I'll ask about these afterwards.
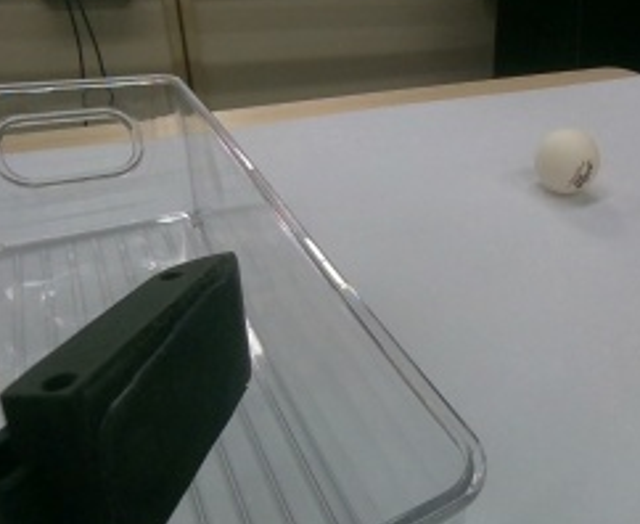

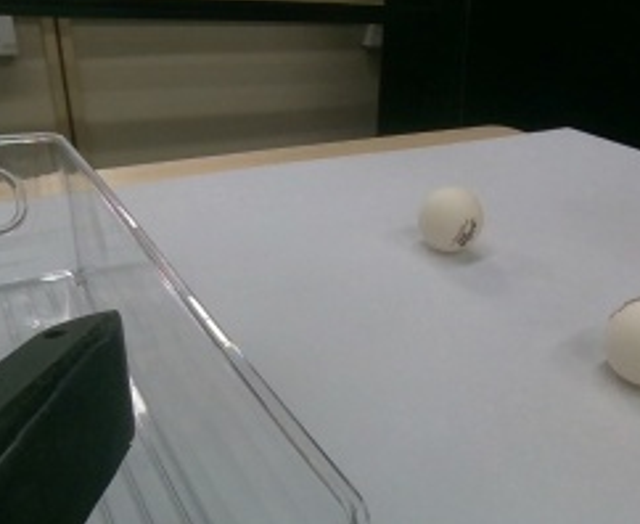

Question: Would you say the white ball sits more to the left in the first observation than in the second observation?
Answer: No.

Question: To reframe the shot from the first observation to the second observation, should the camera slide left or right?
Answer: Right.

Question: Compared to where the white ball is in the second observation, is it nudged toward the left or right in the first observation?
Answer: Right.

